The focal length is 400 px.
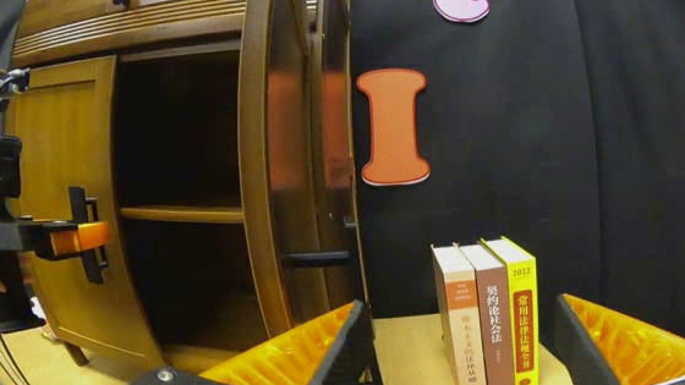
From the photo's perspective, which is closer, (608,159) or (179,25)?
(179,25)

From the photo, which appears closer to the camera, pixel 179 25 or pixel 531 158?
pixel 179 25

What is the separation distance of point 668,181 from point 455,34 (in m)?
0.728

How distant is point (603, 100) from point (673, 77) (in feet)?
0.850

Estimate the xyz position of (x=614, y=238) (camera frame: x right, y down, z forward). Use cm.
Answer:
(73.1, 18.3, 88.9)

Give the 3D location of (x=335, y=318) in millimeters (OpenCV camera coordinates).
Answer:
(-5, 58, 152)

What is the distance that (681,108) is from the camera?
0.617 m

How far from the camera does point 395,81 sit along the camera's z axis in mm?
985

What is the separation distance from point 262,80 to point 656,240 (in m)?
1.007

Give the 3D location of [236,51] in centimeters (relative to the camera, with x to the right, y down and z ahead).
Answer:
(-14.5, -19.3, 46.2)

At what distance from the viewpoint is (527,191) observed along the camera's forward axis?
0.961 m

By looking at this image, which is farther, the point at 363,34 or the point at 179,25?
the point at 363,34

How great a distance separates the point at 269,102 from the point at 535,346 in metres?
0.557

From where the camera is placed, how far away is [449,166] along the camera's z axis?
39.08 inches

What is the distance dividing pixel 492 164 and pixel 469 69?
30.4 centimetres

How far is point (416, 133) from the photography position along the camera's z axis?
99.8 cm

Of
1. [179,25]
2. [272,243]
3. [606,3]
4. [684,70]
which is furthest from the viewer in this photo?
[606,3]

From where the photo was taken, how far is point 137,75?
0.537 meters

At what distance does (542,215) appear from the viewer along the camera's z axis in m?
0.958

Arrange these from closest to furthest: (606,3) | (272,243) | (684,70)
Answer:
(272,243), (684,70), (606,3)

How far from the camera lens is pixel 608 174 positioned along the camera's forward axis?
901 millimetres

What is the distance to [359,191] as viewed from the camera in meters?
1.031

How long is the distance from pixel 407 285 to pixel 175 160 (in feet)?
2.271
